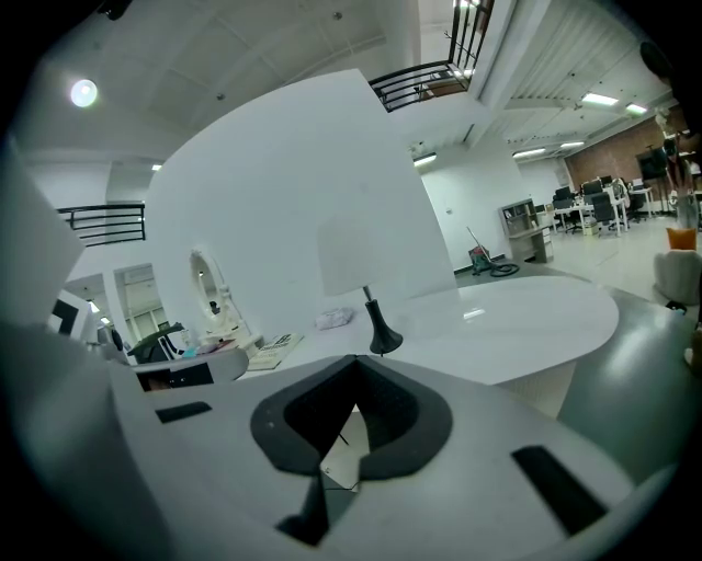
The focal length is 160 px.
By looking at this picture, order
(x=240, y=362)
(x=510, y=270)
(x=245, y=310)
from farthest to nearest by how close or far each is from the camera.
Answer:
(x=510, y=270) > (x=245, y=310) > (x=240, y=362)

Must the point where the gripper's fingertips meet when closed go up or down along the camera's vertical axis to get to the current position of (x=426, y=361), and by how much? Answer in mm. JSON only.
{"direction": "down", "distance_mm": 132}

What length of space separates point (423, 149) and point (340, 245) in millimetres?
3553

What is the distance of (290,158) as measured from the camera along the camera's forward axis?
2.445 feet

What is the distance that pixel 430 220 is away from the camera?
634mm

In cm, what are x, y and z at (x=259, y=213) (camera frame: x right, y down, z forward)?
(-56.8, -37.5, 86.7)

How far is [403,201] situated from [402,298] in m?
0.425

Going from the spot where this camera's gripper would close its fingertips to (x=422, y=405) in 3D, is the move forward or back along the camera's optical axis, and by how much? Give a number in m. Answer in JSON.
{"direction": "back", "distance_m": 0.054}

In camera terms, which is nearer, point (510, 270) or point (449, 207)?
point (510, 270)

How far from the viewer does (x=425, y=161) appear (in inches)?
99.30

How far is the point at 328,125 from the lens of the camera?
2.159ft

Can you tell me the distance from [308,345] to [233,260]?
2.842 feet

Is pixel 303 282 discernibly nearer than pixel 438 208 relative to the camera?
Yes

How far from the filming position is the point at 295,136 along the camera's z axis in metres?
0.712

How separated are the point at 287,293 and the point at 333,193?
1.945 feet

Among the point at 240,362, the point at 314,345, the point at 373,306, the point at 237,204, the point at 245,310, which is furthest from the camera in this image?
the point at 245,310

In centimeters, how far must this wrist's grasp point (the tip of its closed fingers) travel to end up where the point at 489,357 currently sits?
31.4

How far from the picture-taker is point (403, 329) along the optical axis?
497 mm

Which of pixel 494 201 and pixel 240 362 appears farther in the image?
pixel 494 201

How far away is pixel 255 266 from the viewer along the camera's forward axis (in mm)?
954

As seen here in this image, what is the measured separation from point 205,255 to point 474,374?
5.595 ft

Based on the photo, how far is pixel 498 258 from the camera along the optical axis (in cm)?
273.5

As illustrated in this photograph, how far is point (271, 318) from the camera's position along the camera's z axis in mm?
996

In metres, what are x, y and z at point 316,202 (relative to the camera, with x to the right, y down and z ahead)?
(-0.190, -0.362, 0.756)

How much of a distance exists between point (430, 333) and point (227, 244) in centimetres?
131.7

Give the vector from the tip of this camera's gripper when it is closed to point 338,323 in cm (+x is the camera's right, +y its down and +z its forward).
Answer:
(-7.0, 16.0, 61.8)

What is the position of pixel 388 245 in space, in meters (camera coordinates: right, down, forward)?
(0.144, -0.132, 0.701)
